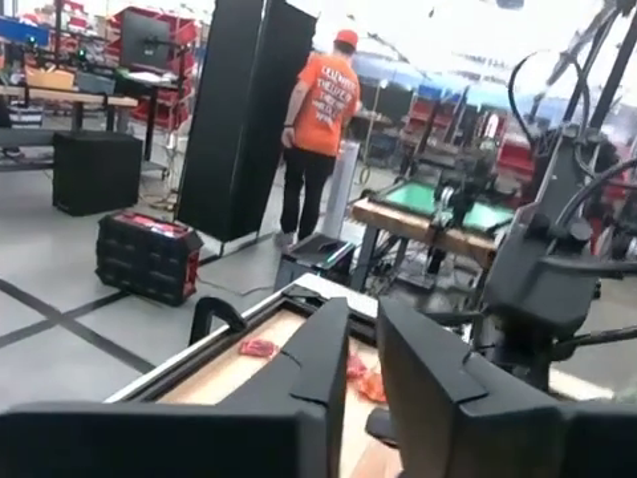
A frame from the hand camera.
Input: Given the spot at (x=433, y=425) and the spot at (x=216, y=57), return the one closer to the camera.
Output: spot at (x=433, y=425)
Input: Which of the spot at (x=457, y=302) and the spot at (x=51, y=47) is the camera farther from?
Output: spot at (x=51, y=47)
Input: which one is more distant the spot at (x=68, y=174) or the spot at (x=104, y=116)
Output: spot at (x=104, y=116)
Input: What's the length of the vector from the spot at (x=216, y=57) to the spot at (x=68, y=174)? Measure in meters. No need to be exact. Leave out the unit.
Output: 1.4
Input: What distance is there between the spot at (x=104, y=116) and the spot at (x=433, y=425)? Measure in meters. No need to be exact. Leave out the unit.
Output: 4.5
